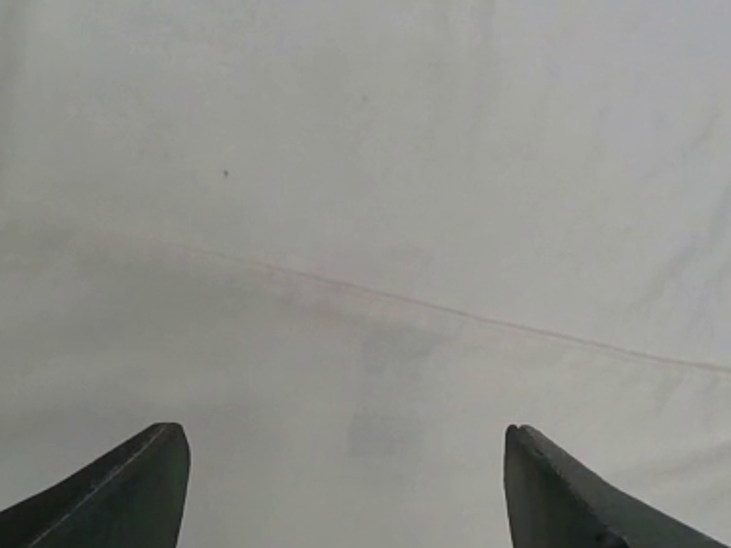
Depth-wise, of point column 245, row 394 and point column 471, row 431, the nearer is point column 245, row 394.
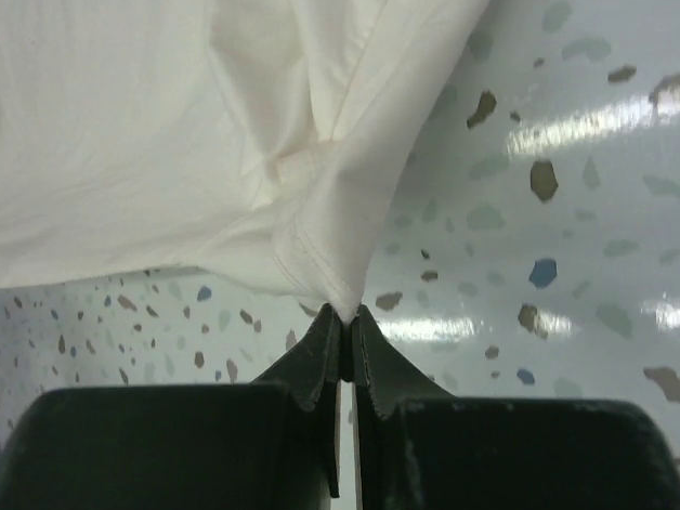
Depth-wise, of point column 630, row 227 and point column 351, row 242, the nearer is point column 351, row 242.
